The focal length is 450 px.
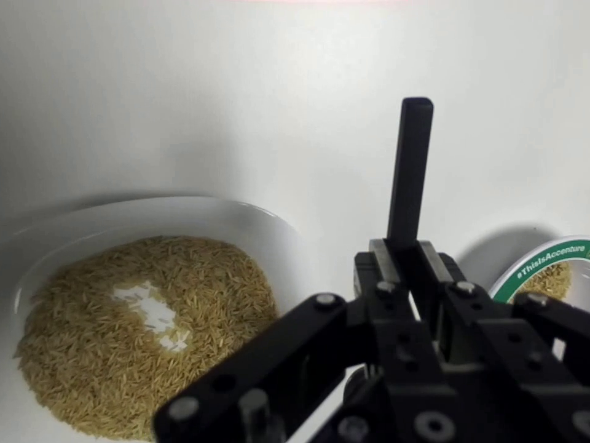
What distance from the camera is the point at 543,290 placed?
0.386 metres

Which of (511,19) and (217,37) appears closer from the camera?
(217,37)

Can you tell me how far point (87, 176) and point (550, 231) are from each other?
377mm

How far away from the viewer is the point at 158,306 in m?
0.305

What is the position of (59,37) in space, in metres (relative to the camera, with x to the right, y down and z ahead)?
(-0.122, -0.096, 0.244)

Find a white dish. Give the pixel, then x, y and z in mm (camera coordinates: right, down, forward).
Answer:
(179, 216), at (-71, -3, 282)

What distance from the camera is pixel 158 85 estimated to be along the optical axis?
264 millimetres

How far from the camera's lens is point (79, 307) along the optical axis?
0.935 ft

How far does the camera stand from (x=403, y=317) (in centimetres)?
11.3

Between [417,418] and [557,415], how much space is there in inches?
0.95

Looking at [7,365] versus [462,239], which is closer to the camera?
[7,365]

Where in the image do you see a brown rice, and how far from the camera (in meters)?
[117,369], 0.298 meters

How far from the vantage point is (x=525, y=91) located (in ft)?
1.097

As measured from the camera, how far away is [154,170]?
28.0 centimetres

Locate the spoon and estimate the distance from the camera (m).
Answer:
(411, 167), 0.156 m

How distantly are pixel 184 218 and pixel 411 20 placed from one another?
196 mm

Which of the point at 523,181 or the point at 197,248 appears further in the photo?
the point at 523,181

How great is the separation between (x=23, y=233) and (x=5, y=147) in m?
0.049

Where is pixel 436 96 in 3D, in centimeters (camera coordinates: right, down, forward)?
(10.2, -9.0, 31.5)

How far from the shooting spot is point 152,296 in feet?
0.992
